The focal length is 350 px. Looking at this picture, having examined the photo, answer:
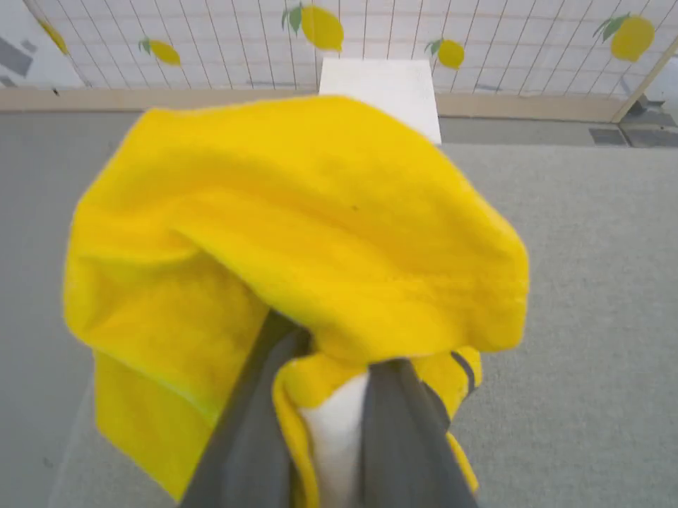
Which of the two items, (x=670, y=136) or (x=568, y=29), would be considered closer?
(x=568, y=29)

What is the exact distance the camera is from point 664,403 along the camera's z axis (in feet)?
0.63

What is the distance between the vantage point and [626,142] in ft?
2.65

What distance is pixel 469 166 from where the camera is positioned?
289 millimetres

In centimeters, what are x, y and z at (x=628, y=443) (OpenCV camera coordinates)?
(15.0, 9.9, 18.4)

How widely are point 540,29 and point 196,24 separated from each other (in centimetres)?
66.0

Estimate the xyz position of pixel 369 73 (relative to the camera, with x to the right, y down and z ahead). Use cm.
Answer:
(6.1, -36.9, 68.9)

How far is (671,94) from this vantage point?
2.896 feet

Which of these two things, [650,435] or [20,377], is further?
[20,377]

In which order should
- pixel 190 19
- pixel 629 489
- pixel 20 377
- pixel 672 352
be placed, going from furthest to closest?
pixel 190 19
pixel 20 377
pixel 672 352
pixel 629 489

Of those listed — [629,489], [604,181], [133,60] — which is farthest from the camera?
[133,60]

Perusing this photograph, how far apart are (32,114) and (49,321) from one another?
0.64 m

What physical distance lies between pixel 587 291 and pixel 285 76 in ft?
2.36

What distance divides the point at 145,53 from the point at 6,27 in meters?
0.29

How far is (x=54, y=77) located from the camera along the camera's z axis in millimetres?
736

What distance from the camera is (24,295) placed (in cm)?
60.4

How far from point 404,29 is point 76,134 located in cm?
81.4

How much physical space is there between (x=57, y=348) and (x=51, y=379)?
54mm

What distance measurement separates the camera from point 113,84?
2.483ft

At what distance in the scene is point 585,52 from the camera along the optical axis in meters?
0.68

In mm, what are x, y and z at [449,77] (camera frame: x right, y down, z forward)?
(236, -380, 737)

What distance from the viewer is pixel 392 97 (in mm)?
651

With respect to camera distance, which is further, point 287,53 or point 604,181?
point 287,53
